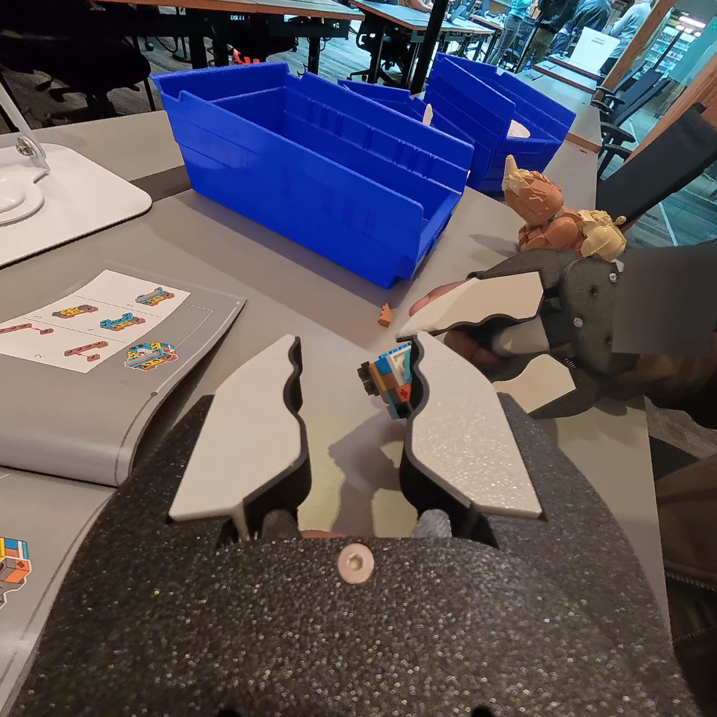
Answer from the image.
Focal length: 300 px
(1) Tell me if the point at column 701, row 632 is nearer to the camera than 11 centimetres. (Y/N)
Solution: N.
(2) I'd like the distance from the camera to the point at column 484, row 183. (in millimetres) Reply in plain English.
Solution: Measured from the camera, the point at column 484, row 183 is 675 millimetres away.
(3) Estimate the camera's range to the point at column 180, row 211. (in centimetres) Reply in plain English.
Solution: The z-distance from the camera to the point at column 180, row 211 is 33.5 centimetres.
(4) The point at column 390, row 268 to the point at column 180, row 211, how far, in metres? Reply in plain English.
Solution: In the real scene, the point at column 390, row 268 and the point at column 180, row 211 are separated by 0.243 metres, point to point.
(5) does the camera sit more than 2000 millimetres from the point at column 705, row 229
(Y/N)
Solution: Y.
